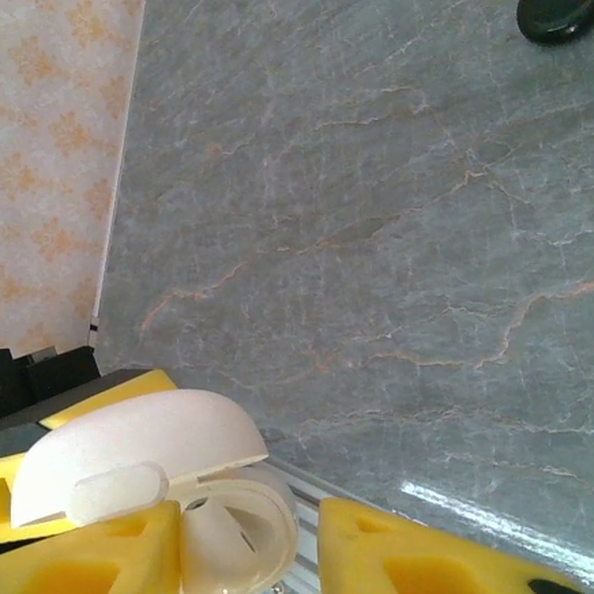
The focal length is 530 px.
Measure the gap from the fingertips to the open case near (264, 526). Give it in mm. Around 3 mm
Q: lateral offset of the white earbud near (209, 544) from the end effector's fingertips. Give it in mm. Left: 7 mm
